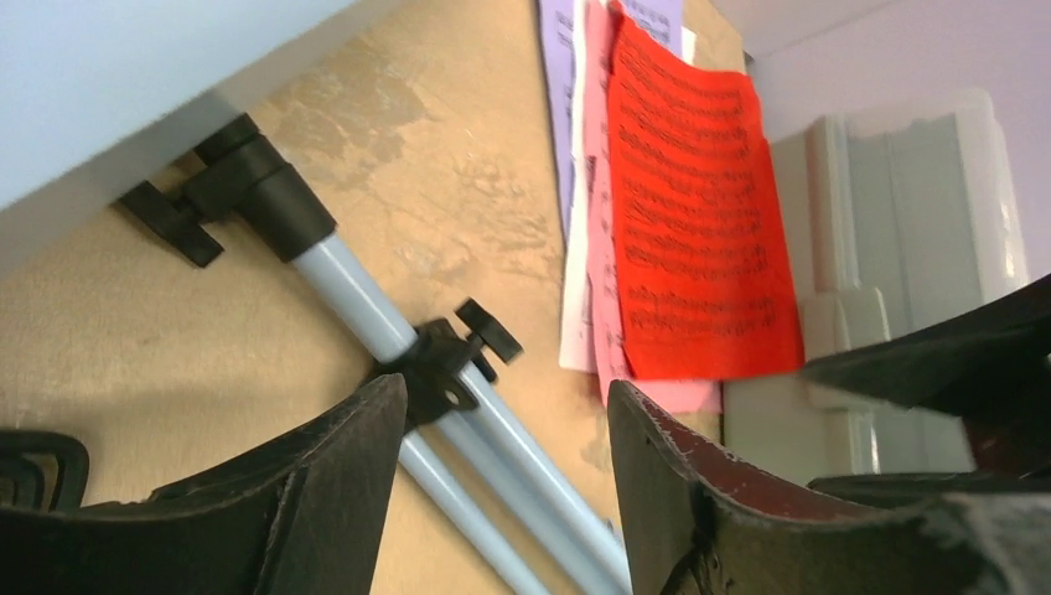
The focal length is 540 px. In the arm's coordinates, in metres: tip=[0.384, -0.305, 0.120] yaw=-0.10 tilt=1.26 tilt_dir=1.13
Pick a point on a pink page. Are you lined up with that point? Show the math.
Pink page: at (681, 396)
Spot straight below the gripper: (330, 406)
Offset right in the image ≈ 0.278 m
Offset up in the image ≈ 0.025 m
Image right, in the arm's axes = (cos(yaw), sin(yaw)) = (cos(-0.10), sin(-0.10)) = (0.995, -0.100)
Image up, in the arm's axes = (-sin(yaw), cos(yaw)) = (0.100, 0.995)
Move = offset right × image right + offset up × image up = 0.278 × (0.995, -0.100) + 0.025 × (0.100, 0.995) = (0.279, -0.003) m
New position = tip + move = (0.384, -0.305) + (0.279, -0.003) = (0.663, -0.308) m
Length of the move = √(0.279² + (-0.003)²) = 0.279 m
Lined up (within 0.02 m)? 0.279 ≥ 0.02, so no
